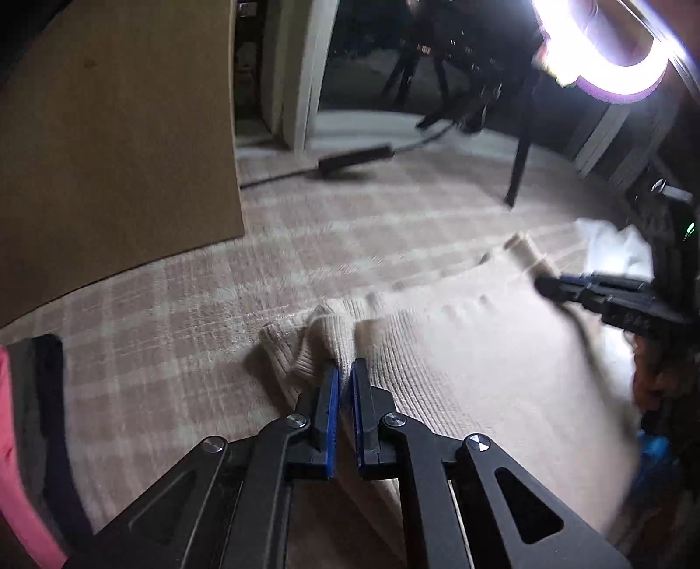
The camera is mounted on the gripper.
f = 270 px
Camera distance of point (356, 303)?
About 15.3 cm
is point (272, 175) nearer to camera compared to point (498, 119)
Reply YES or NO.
YES
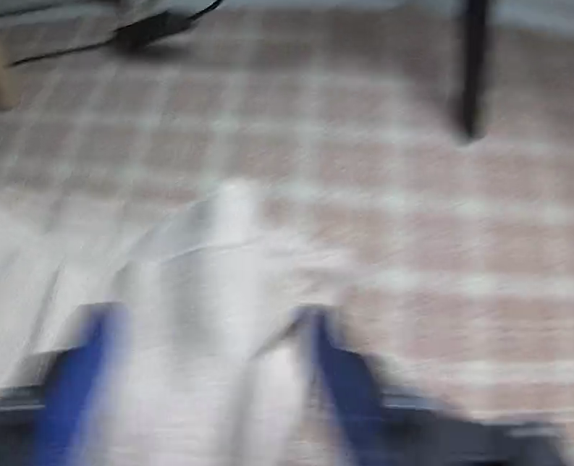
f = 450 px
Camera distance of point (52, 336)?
About 20.6 cm
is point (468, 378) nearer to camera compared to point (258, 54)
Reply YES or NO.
YES
